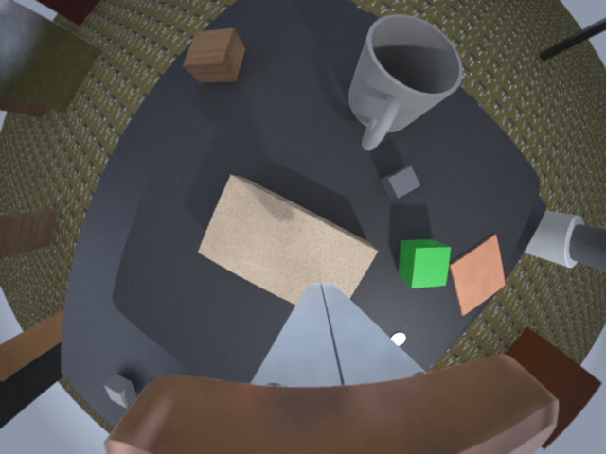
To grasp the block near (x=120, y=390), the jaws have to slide left.
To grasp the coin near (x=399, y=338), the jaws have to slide right.
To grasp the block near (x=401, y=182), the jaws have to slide right.
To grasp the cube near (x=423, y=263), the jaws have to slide right.
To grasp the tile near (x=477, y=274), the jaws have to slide right.
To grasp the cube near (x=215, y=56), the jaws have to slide left.
